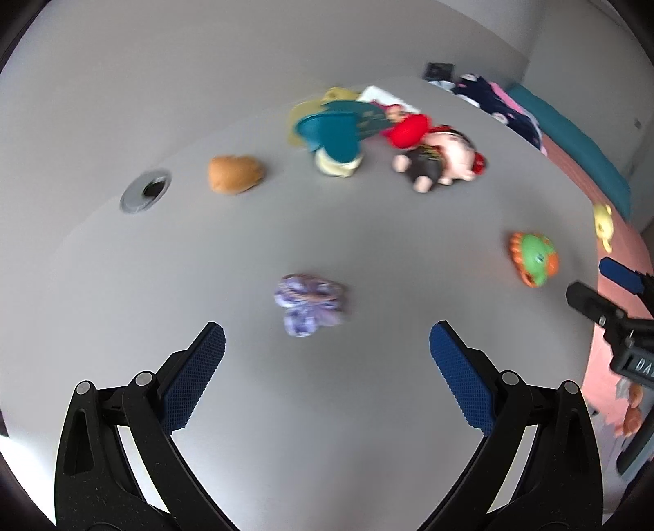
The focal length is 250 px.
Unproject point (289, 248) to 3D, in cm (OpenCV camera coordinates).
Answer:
(-2.8, -0.9, 18.1)

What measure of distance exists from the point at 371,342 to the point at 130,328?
171 mm

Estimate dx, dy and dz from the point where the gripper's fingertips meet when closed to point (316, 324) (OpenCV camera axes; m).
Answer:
(-0.006, 0.002, 0.014)

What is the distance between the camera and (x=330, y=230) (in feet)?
0.628

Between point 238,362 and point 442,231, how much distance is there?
0.608 ft

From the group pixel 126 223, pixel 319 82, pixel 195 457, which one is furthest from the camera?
pixel 319 82

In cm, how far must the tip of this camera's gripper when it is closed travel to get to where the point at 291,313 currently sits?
2.4

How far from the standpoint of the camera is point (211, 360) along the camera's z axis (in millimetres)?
91

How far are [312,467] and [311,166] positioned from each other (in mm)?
240

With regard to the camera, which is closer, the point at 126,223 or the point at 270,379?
the point at 270,379

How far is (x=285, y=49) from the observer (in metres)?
0.230

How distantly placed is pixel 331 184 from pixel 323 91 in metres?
0.223

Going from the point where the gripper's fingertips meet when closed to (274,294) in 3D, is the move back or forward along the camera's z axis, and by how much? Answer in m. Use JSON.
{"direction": "forward", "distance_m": 0.032}

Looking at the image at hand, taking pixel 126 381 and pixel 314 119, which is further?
pixel 314 119

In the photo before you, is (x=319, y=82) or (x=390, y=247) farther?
(x=319, y=82)

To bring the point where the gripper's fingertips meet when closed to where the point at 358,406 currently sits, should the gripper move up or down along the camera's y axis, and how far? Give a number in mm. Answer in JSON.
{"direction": "down", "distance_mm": 50}

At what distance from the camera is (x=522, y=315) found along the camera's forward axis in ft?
0.536

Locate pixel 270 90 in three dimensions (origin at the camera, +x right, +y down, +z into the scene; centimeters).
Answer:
(-7.5, -22.2, 26.6)

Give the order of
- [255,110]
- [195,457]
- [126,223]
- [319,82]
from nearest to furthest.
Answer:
1. [195,457]
2. [126,223]
3. [255,110]
4. [319,82]

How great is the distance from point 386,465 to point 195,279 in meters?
0.176

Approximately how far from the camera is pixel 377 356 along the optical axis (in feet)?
0.479

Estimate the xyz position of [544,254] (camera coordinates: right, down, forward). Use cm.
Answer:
(19.0, -0.6, 16.2)

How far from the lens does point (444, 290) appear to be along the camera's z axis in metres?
0.172

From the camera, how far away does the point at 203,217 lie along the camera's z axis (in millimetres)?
190

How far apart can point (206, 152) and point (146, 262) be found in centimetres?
14.0

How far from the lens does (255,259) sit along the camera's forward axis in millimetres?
174

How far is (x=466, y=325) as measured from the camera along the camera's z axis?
159mm
